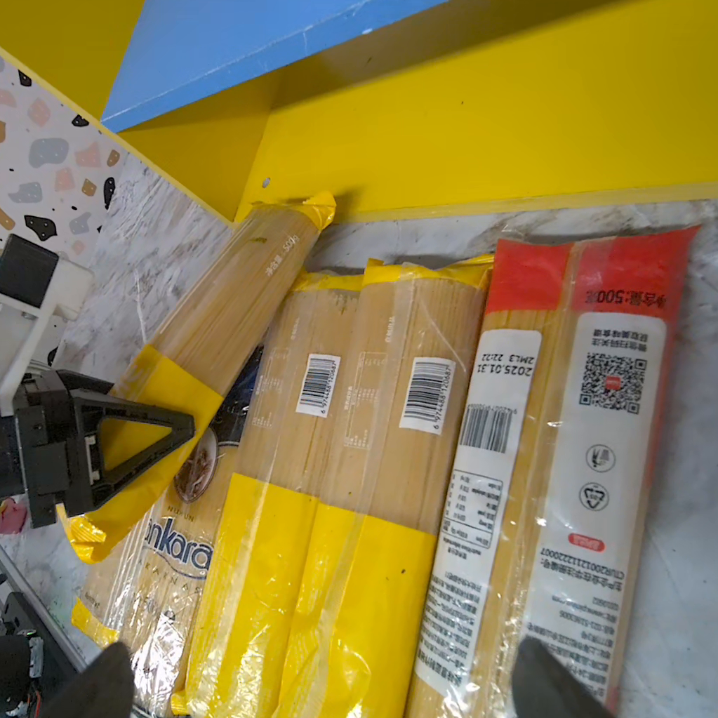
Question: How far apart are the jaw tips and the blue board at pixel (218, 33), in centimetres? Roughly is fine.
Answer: approx. 29 centimetres

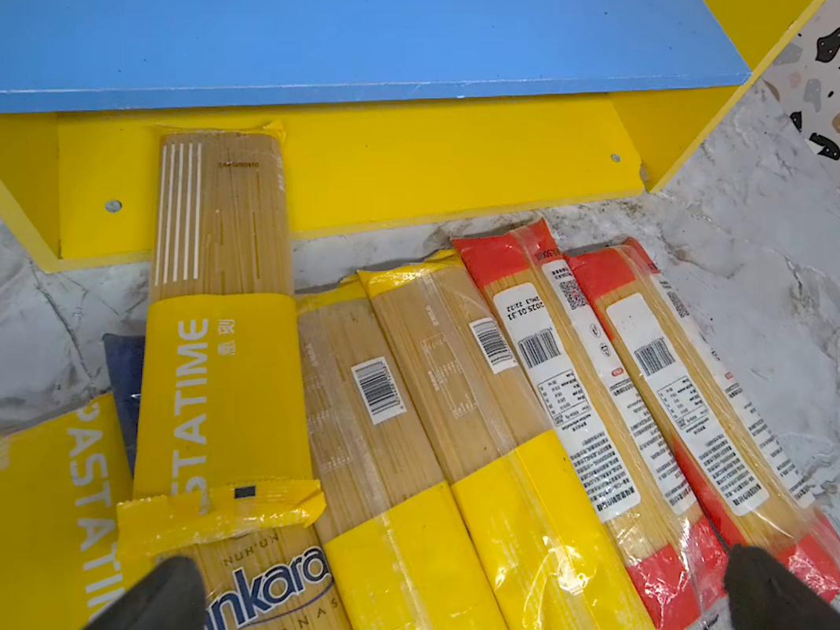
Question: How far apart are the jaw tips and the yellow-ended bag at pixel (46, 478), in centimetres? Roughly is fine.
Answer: approx. 28 centimetres

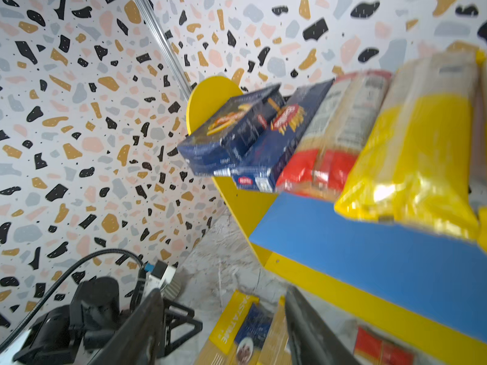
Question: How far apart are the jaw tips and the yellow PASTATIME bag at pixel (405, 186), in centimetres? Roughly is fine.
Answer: approx. 15 centimetres

